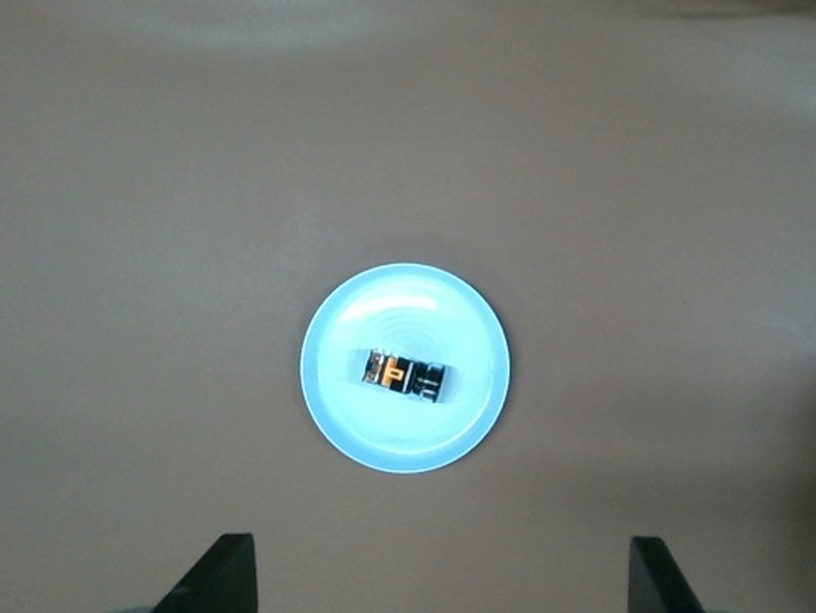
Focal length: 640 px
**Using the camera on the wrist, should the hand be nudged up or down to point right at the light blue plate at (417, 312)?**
Head up to aim at the light blue plate.

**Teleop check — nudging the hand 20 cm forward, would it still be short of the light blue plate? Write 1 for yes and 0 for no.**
1

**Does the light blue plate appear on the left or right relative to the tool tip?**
Left, as far as I can tell.

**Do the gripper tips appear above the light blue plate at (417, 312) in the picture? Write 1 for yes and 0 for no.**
0.

